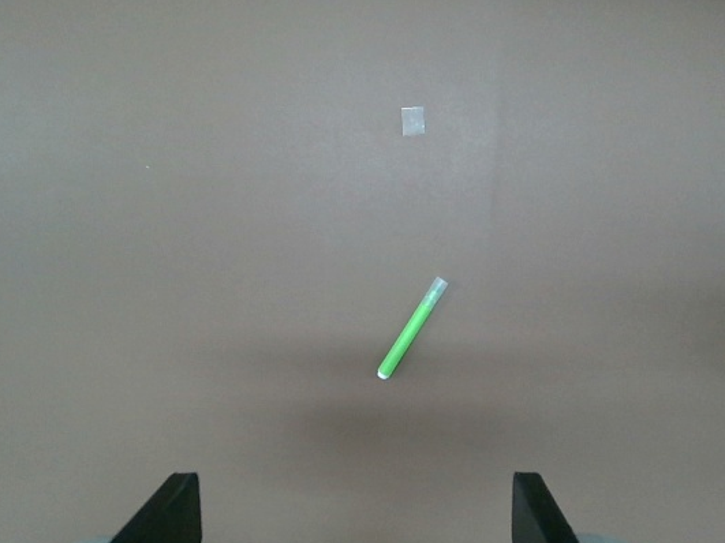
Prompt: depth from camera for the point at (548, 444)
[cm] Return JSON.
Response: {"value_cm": 59.5}

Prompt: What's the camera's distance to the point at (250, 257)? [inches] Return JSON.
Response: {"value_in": 24.0}

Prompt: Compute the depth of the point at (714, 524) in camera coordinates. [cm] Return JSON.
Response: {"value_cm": 58.5}

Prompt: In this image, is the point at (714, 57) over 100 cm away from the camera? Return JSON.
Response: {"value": false}

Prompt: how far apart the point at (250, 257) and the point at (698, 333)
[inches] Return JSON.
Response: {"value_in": 20.1}

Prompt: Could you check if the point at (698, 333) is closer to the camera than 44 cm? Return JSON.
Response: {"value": false}

